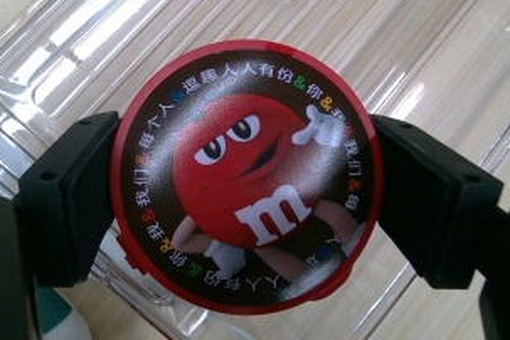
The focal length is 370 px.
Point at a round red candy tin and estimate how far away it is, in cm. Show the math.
Pixel: (246, 159)
Endpoints: (246, 41), (246, 313)
Size in pixels = 313 − 41 = 272 px
Physical size ≈ 5.9 cm
Depth = focal length × physical size / size in pixels = 370 × 5.9 / 272 = 8.0 cm
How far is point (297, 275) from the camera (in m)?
0.077
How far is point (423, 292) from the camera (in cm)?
17.4
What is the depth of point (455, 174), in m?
0.071
